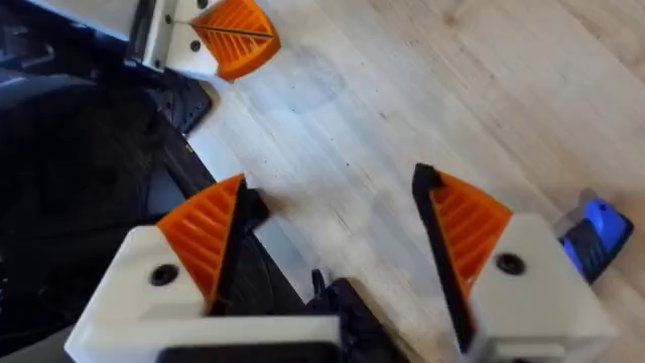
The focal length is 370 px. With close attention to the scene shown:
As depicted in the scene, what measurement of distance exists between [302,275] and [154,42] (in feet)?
1.06

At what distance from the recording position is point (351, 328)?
17.71 inches

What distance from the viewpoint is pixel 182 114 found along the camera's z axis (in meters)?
0.55

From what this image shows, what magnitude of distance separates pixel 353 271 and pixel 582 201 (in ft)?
0.88

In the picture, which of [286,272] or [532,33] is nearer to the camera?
[532,33]

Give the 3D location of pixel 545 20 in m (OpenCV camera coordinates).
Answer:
(0.241, -0.172, 0.407)

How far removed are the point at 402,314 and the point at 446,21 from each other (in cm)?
35.6

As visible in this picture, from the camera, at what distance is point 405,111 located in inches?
17.86

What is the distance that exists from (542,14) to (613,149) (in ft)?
0.54

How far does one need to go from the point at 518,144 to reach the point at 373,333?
0.28 meters

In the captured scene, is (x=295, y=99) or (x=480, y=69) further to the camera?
(x=295, y=99)

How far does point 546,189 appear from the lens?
40.2 cm

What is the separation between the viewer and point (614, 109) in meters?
0.38

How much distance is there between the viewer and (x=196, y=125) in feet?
1.81

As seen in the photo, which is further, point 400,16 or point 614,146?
point 400,16

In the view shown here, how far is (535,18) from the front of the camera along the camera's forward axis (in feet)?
1.35

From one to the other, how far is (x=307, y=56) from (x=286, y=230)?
0.773 ft

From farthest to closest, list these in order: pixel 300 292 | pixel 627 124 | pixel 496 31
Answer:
pixel 300 292 → pixel 496 31 → pixel 627 124

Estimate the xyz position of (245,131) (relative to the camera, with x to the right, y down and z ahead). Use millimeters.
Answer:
(-116, -64, 524)

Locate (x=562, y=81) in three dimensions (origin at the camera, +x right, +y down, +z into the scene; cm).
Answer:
(25.6, -10.4, 40.0)

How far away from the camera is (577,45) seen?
0.40 m

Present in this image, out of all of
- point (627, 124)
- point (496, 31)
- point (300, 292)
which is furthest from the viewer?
point (300, 292)

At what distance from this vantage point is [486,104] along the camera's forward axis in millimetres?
424
